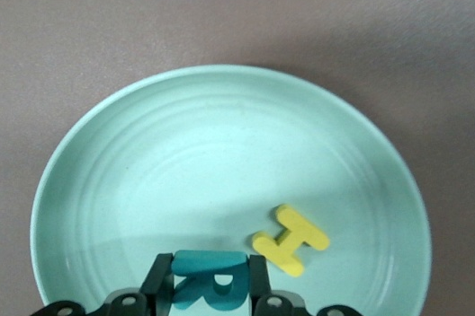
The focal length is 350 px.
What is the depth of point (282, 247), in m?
0.18
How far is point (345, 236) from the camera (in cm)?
18.9
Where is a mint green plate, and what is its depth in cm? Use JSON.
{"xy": [182, 162], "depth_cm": 18.6}
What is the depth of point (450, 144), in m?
0.18
